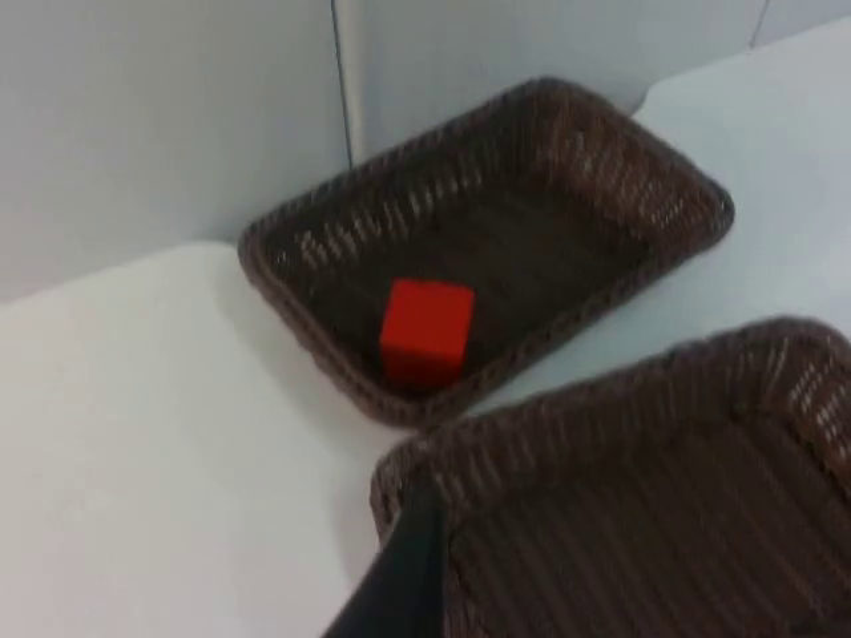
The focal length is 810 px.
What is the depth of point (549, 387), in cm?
53.7
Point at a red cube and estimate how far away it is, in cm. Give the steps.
Pixel: (426, 330)
Opposite edges: (414, 387), (434, 281)
Size in the image = sqrt((434 - 414)^2 + (387 - 281)^2) = 108 px
True size ≈ 6.6 cm
Distance = focal length * true size / size in the image = 810 * 6.6 / 108 = 49.5 cm
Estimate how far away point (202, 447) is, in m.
0.510
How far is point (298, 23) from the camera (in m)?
0.516
